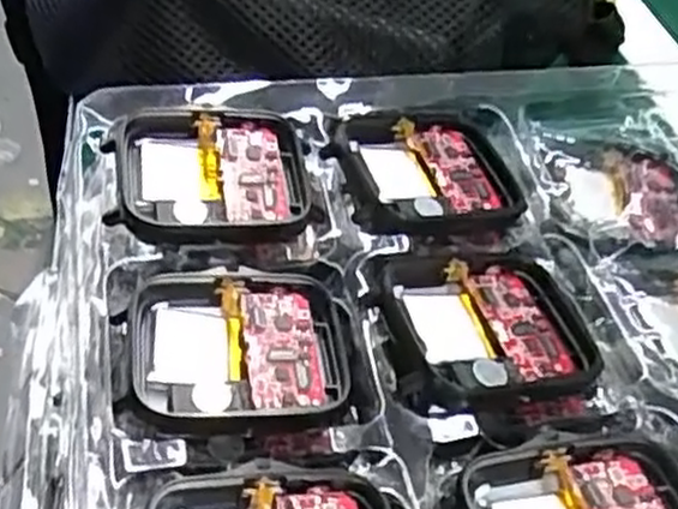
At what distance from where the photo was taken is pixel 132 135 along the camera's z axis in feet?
0.676

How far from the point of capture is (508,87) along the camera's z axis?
0.256 meters

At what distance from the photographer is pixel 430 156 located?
22.8cm

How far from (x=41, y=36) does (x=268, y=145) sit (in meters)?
0.242

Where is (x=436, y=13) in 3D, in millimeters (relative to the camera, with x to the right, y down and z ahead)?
(41, -101, 369)

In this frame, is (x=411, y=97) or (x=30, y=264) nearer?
(x=411, y=97)

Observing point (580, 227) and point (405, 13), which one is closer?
point (580, 227)

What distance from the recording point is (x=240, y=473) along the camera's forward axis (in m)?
0.153

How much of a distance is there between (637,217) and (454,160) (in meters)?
0.050

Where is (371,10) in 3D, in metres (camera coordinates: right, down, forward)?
(0.013, -0.101, 0.362)

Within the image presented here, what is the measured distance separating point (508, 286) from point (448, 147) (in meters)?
0.048

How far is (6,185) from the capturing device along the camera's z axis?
136.9cm

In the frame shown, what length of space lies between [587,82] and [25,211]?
120.7 cm

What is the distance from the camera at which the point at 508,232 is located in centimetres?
21.7

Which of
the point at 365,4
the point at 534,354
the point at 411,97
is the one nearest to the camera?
the point at 534,354

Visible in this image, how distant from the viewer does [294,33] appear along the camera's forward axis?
0.355 m

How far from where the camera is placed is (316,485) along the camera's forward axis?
0.157 m

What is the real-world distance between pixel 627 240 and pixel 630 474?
0.244ft

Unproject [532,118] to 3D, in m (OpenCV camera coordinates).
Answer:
(0.055, -0.039, 0.252)

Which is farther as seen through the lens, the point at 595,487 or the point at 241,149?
the point at 241,149

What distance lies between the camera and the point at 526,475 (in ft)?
0.557

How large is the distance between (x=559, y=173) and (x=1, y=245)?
117.2cm

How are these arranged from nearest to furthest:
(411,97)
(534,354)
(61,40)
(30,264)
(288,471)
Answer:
(288,471) < (534,354) < (411,97) < (61,40) < (30,264)
